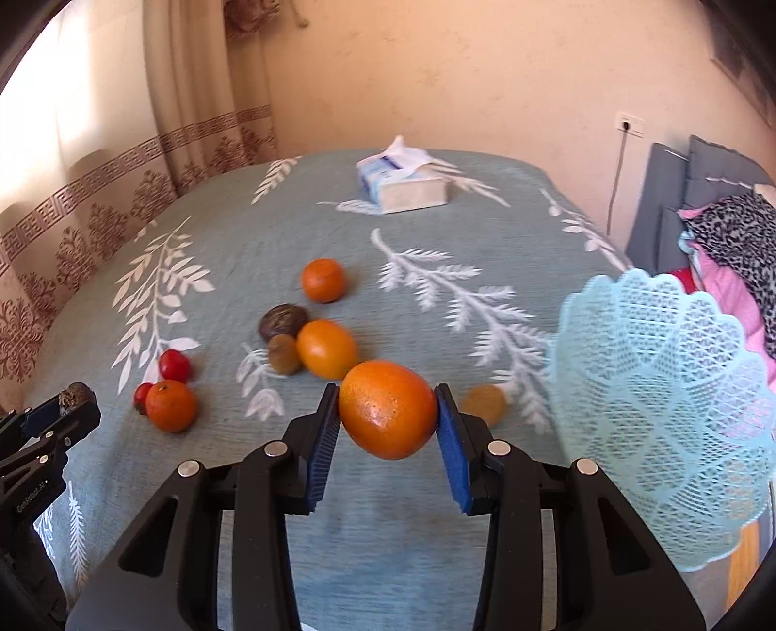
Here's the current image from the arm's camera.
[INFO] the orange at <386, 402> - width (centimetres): 3.9
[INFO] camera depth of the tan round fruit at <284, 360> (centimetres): 19.6
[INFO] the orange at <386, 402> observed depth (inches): 4.0
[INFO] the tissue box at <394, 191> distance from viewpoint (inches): 13.8
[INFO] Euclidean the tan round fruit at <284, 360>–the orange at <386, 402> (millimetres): 117
